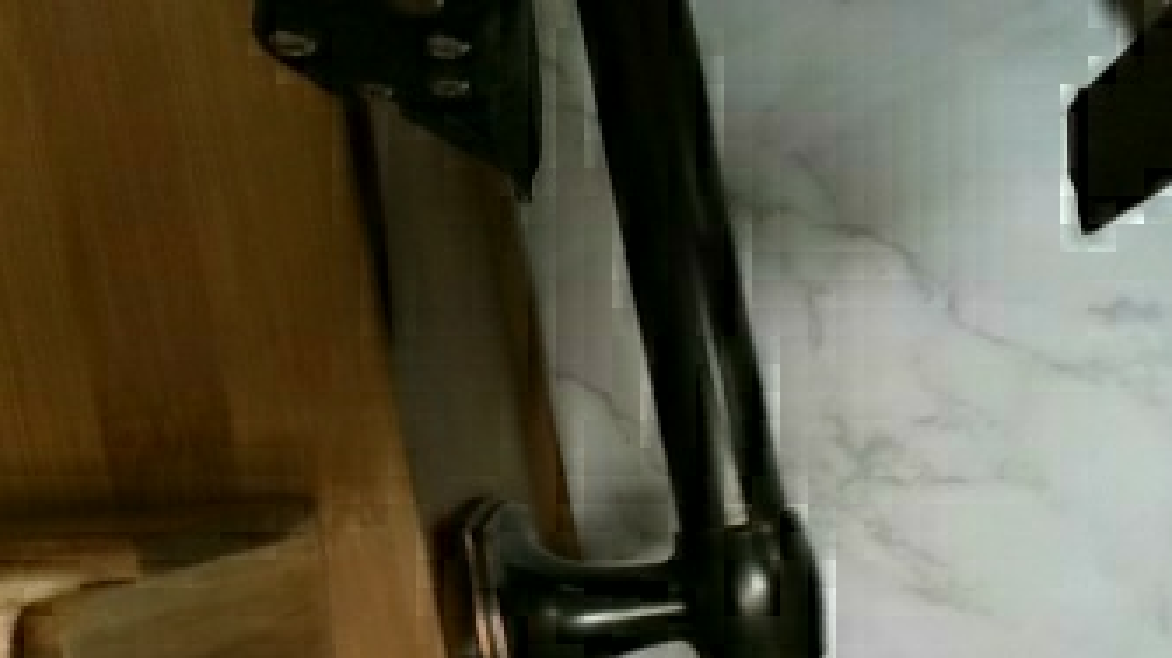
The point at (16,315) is 129 mm above the countertop.
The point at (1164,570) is 0 mm above the countertop.
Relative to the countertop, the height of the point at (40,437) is 129 mm.
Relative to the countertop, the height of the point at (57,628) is 190 mm.
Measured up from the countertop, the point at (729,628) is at 86 mm.
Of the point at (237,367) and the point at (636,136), the point at (636,136) is lower.
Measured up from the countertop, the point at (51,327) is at 129 mm.
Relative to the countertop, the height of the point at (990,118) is 0 mm.
